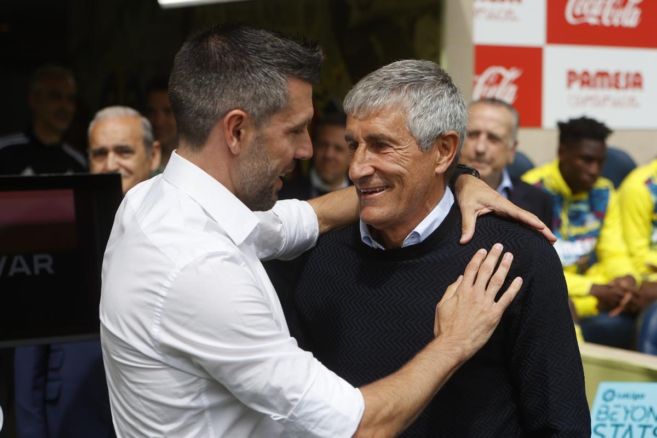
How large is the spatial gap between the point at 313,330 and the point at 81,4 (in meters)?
8.61

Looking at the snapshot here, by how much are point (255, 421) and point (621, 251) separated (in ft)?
12.1

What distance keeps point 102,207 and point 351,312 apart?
71cm

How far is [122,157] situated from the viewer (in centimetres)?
345

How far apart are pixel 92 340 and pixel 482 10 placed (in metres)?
3.85

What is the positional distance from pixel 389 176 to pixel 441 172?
138mm

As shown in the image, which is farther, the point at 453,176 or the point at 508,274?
the point at 453,176

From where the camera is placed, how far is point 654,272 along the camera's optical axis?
4.47 m

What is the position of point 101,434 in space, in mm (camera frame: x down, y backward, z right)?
(695, -2338, -732)

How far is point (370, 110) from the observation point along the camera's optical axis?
1706mm

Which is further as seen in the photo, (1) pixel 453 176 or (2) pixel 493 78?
(2) pixel 493 78

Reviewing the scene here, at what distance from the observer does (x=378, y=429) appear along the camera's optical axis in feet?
4.31

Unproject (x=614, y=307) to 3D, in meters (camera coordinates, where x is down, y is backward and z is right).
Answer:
(0.51, -4.14, 1.63)

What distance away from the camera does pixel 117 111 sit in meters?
3.53

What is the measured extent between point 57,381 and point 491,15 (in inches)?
151

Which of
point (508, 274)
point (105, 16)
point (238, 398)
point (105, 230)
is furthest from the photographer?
point (105, 16)

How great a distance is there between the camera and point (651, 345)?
9.87ft

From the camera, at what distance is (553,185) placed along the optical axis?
4559 millimetres

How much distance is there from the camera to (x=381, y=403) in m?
1.32

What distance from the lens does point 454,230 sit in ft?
5.75

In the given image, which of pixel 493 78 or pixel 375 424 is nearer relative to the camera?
pixel 375 424

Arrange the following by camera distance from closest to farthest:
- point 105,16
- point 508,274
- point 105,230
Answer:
1. point 508,274
2. point 105,230
3. point 105,16

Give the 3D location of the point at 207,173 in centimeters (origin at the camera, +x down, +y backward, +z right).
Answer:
(-9, -142, -24)
